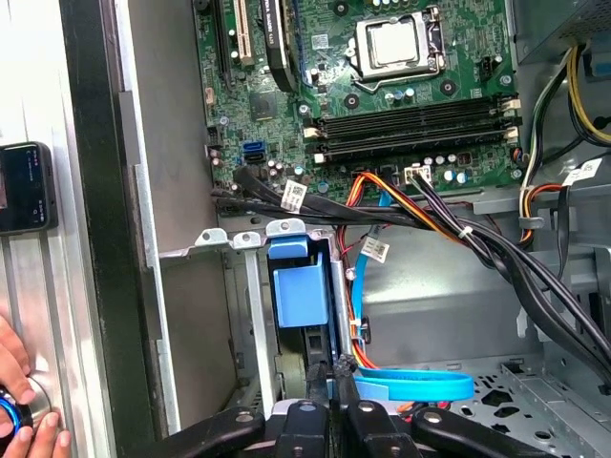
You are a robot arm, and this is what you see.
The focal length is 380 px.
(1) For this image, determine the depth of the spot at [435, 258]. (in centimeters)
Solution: About 31.4 cm
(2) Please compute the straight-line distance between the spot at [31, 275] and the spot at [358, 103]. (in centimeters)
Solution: About 33.4 cm
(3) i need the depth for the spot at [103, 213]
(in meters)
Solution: About 0.156 m
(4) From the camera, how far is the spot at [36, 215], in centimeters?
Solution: About 33.4 cm
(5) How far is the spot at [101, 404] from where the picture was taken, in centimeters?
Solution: About 34.9 cm
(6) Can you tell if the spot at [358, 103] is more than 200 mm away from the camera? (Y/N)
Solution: Y
